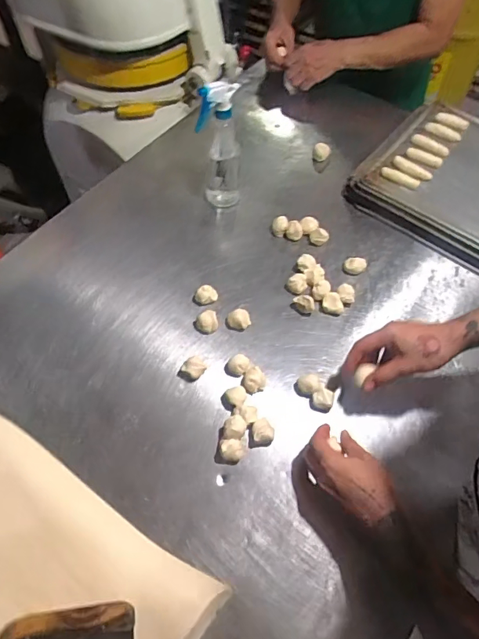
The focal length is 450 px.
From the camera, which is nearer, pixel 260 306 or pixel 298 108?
pixel 260 306

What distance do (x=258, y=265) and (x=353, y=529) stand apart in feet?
1.52

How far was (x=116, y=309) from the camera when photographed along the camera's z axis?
777mm

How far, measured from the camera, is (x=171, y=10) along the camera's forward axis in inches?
40.72

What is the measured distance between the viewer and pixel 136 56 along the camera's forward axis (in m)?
0.99

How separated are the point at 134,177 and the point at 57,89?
0.43 meters

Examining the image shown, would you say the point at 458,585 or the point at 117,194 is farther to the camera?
the point at 117,194

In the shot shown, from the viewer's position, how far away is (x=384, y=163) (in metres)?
0.86

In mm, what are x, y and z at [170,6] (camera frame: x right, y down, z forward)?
(-155, -707, 1025)

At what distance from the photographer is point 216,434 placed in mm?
673

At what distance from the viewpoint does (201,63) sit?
3.472 feet

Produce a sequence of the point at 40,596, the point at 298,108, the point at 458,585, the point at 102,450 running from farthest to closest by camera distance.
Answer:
1. the point at 298,108
2. the point at 102,450
3. the point at 40,596
4. the point at 458,585

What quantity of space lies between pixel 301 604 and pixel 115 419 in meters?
0.35

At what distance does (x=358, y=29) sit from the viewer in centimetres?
117.4

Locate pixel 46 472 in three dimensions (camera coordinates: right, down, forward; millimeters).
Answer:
(-260, 206, 613)

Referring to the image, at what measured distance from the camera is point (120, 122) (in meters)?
1.13

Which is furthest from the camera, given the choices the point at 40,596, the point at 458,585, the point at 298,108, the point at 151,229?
the point at 298,108

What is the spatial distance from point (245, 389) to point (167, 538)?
0.757 ft

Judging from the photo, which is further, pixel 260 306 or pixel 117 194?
pixel 117 194

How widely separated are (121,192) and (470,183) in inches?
26.31

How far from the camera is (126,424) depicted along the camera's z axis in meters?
0.68

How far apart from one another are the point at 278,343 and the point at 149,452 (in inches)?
10.34

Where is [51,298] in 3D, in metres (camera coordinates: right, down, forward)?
(-0.323, -0.036, 0.782)
